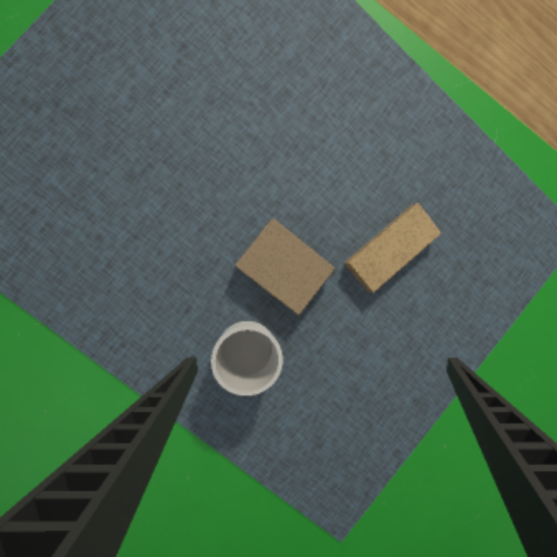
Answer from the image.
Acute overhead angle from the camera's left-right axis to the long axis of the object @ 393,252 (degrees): 40 degrees
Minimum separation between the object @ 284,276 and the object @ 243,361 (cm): 2.8 cm
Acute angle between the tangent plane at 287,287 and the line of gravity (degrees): 90 degrees
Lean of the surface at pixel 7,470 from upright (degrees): 90 degrees
